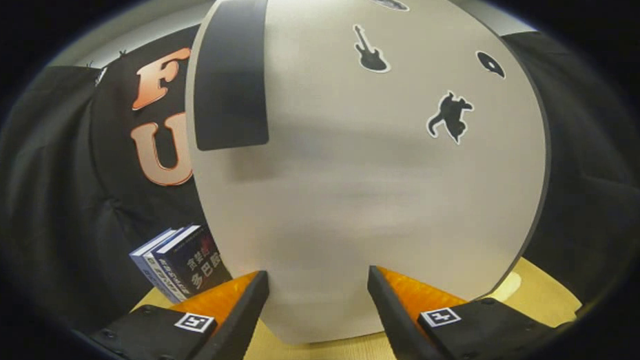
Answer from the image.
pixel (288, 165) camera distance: 13 cm.
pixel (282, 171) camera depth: 13 cm.
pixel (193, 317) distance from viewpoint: 7 cm.
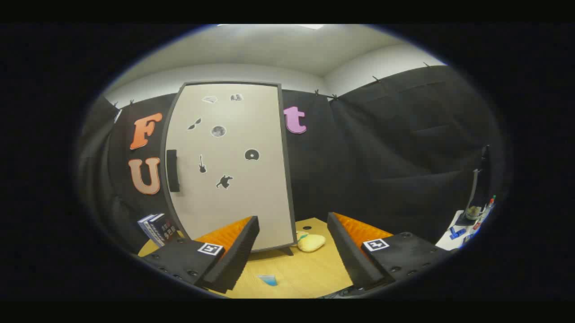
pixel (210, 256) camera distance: 6 cm.
